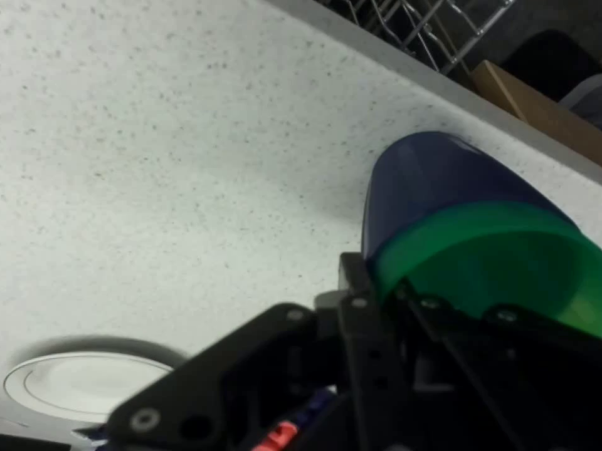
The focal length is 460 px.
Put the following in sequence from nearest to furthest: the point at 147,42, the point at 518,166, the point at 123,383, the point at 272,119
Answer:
1. the point at 147,42
2. the point at 272,119
3. the point at 518,166
4. the point at 123,383

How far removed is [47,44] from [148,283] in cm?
16.2

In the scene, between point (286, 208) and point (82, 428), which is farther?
point (82, 428)

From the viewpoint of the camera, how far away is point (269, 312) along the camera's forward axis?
0.401 ft

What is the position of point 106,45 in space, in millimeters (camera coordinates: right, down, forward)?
(-73, -68, 170)

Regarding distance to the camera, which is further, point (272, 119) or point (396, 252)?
point (272, 119)

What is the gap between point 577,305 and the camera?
0.18 meters

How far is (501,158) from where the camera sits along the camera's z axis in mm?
237

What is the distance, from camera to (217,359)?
101 mm

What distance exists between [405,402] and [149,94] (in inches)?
6.25

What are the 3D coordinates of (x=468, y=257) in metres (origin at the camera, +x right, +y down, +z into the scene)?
(0.075, 0.014, 0.210)

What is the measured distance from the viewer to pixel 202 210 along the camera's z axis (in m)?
0.24

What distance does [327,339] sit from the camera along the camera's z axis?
122mm

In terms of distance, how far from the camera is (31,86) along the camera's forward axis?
17.9 cm

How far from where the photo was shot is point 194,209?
24.3cm

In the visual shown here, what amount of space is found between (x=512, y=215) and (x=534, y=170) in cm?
11.6

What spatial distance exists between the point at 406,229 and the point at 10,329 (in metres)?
0.30

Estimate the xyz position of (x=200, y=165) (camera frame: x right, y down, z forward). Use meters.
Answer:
(-0.048, -0.029, 0.220)

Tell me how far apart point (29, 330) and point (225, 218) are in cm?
18.8

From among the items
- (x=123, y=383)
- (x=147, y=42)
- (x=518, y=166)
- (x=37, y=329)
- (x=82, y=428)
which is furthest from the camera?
(x=82, y=428)

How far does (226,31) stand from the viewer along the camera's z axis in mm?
172

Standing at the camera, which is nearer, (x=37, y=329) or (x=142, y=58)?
(x=142, y=58)

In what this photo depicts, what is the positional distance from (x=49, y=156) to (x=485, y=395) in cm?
20.2
